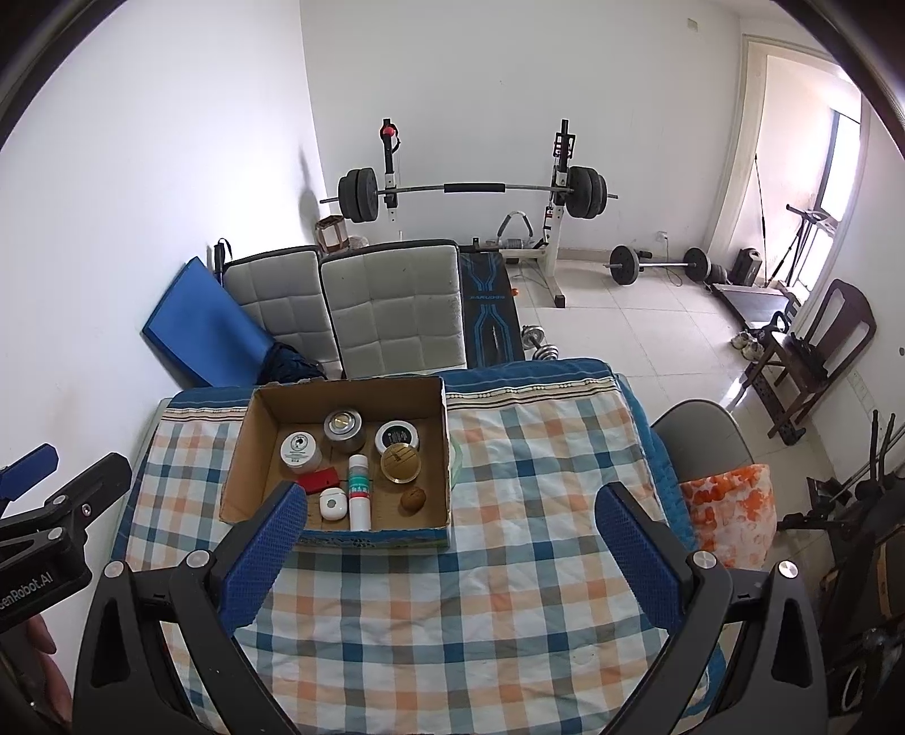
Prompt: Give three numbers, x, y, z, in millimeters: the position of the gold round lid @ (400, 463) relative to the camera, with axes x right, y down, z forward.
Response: (-75, 124, 533)

